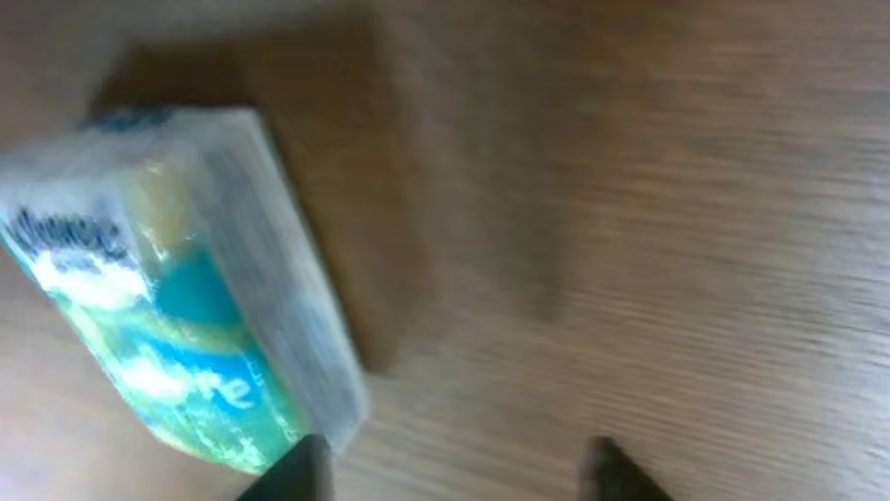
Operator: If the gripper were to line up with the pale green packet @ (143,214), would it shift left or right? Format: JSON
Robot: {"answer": "left"}
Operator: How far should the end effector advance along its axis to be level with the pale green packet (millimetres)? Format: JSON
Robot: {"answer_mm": 10}
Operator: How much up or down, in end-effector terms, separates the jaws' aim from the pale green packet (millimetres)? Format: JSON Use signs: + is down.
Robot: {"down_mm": -39}
